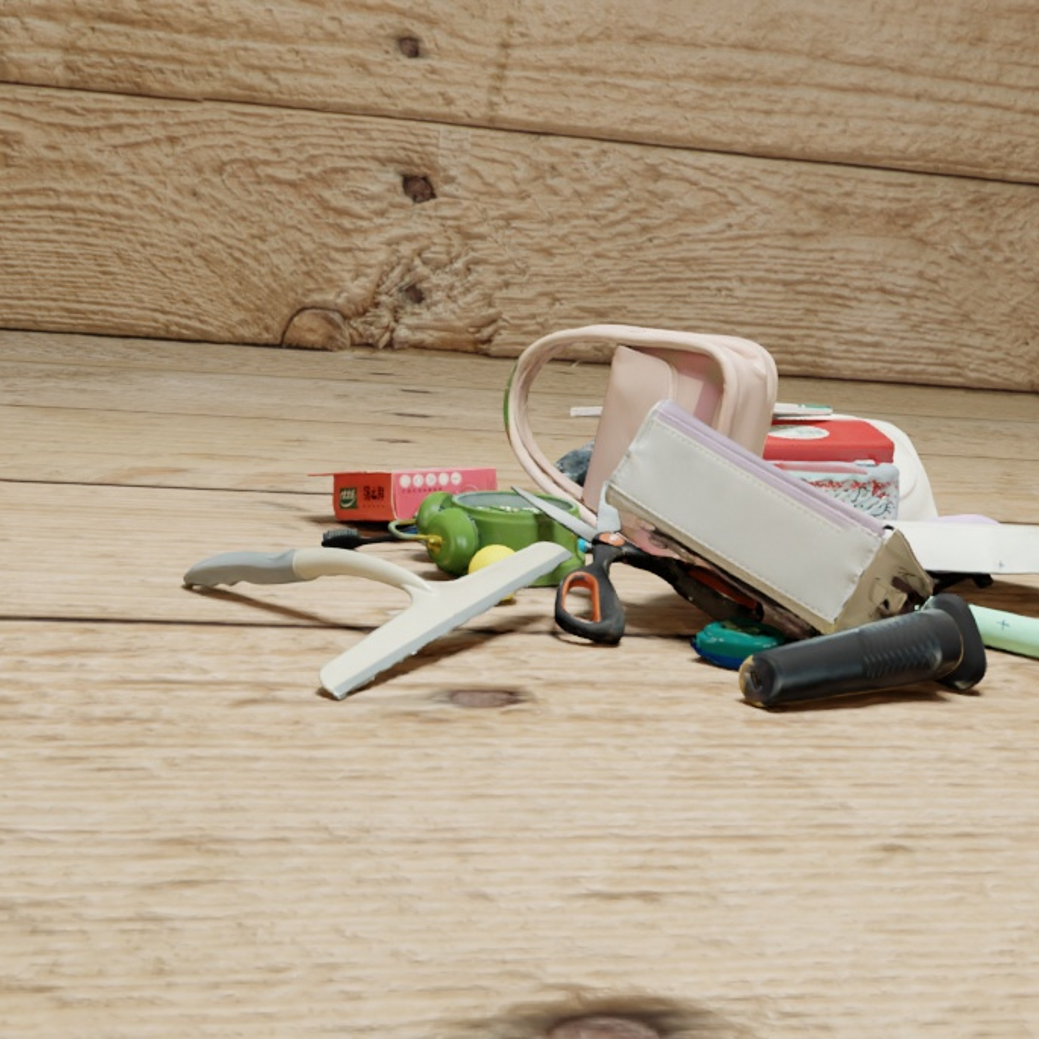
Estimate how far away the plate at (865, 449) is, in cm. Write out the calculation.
Endpoints: (768, 435), (938, 512)
Physical size ≈ 18.4 cm
Size in pixels = sqrt((938 - 768)^2 + (512 - 435)^2) = 187 px
Focal length ≈ 1390 px
Distance from the camera = focal length * physical size / size in pixels = 1390 * 18.4 / 187 = 136.8 cm
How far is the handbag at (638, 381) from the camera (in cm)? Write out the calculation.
Endpoints: (503, 419), (772, 419)
Physical size ≈ 22.7 cm
Size in pixels = 772 - 503 = 269 px
Distance from the camera = focal length * physical size / size in pixels = 1390 * 22.7 / 269 = 117.3 cm
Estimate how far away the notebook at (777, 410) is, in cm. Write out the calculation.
Endpoints: (568, 410), (834, 410)
Physical size ≈ 25.6 cm
Size in pixels = 834 - 568 = 266 px
Distance from the camera = focal length * physical size / size in pixels = 1390 * 25.6 / 266 = 133.8 cm
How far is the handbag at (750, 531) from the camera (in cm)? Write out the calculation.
Endpoints: (628, 448), (913, 608)
Physical size ≈ 22.4 cm
Size in pixels = sqrt((913 - 628)^2 + (608 - 448)^2) = 327 px
Distance from the camera = focal length * physical size / size in pixels = 1390 * 22.4 / 327 = 95.2 cm
